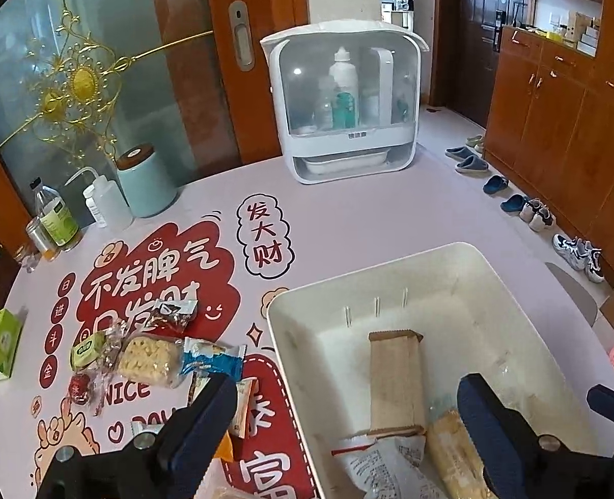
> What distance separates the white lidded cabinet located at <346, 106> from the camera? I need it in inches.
Around 20.4 inches.
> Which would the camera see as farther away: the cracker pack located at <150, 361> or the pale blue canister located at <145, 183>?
The pale blue canister.
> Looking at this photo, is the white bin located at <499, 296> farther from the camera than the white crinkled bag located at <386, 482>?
Yes.
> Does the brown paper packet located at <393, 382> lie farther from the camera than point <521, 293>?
No.
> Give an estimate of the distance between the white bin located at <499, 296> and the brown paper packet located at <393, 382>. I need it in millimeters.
Around 148 millimeters.
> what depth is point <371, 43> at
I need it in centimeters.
Around 44.4 centimeters.
